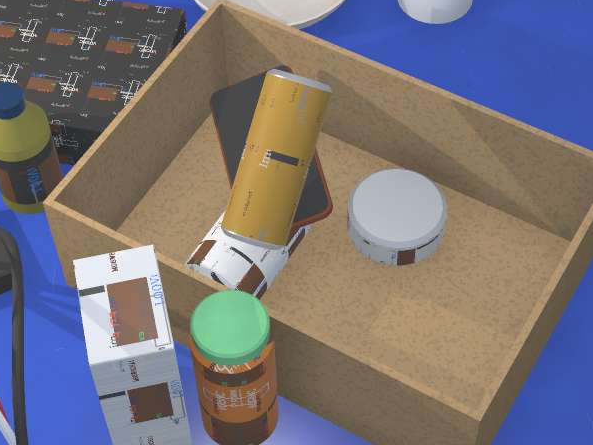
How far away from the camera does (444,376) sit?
1060 millimetres

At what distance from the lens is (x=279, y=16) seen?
4.249ft

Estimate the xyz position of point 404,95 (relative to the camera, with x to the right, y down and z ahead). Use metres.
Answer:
(0.092, -0.108, 1.106)

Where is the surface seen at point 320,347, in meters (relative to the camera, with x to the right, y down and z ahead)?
(0.018, 0.091, 0.953)

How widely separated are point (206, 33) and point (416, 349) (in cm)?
33.2

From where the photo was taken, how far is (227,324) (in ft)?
3.02

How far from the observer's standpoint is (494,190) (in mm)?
1138

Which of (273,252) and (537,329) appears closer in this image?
(537,329)

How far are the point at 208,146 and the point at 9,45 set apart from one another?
208 millimetres

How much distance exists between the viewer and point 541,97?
1233mm

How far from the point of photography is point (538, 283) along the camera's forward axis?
1.11m

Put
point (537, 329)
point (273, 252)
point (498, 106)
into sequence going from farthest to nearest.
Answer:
1. point (498, 106)
2. point (273, 252)
3. point (537, 329)

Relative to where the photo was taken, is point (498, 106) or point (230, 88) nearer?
point (230, 88)

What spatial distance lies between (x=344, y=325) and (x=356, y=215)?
0.10 metres

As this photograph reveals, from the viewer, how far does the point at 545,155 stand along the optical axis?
42.02 inches

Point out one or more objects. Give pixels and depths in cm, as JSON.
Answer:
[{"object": "bottle", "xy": [20, 149], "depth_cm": 109.2}, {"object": "can", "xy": [276, 159], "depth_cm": 98.9}, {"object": "box", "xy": [49, 62], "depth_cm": 119.2}]

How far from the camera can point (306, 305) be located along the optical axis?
43.34 inches

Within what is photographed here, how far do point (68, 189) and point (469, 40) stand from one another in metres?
0.45
